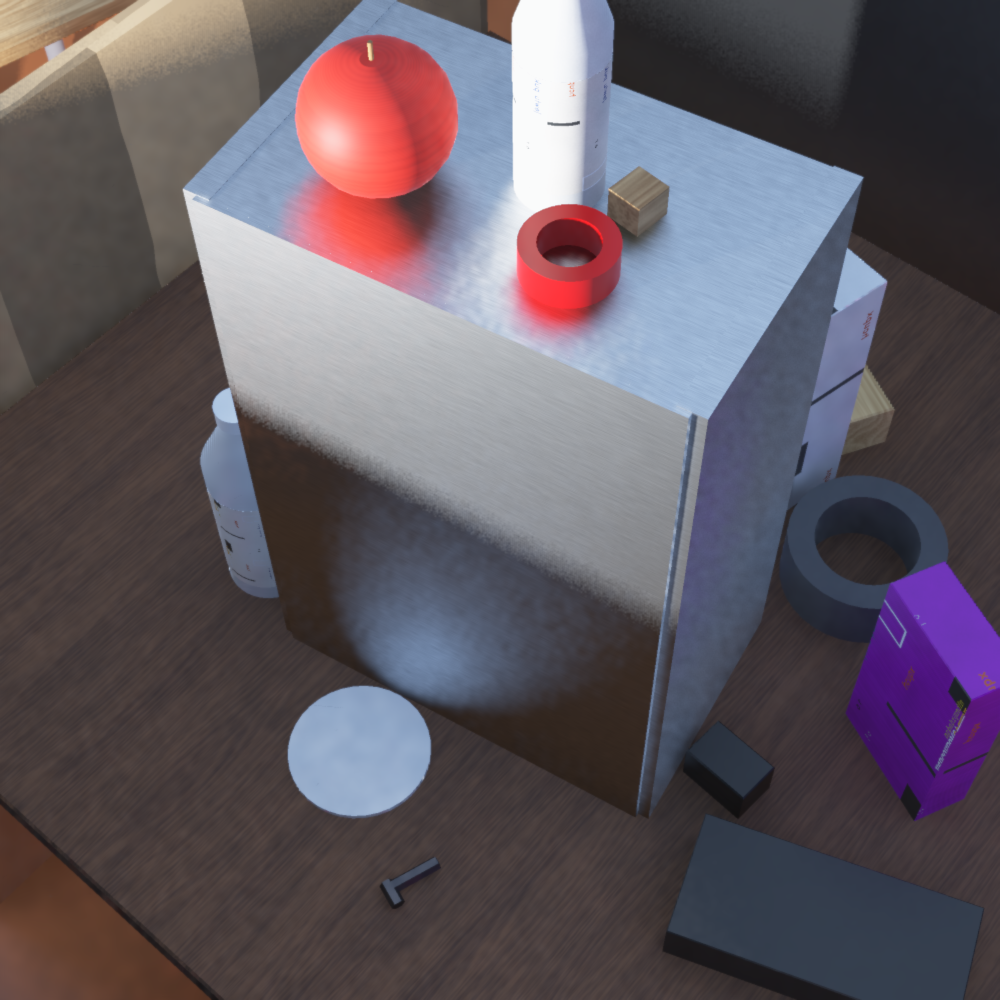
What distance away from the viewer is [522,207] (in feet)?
2.746

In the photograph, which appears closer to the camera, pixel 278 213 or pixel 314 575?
pixel 278 213

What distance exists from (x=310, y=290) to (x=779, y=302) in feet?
0.776

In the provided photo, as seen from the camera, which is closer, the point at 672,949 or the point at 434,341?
the point at 434,341

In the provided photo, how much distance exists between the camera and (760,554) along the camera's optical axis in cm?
107.4

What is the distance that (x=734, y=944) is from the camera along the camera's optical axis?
1039mm

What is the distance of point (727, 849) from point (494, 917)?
15.9 centimetres

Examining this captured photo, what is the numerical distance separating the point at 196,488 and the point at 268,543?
7.51 inches

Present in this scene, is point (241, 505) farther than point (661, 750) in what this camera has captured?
Yes

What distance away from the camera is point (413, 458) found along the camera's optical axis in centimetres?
92.1

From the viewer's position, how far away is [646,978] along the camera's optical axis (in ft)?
3.496

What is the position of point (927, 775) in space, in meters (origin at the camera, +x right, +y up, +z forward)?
(0.277, -0.178, 1.076)

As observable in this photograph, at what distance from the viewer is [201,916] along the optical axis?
1.093m

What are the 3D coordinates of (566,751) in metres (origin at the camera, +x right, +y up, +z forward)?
(0.044, -0.167, 1.107)

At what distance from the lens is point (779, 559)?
124.4cm

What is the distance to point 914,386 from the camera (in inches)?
52.57

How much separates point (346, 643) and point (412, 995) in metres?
0.246
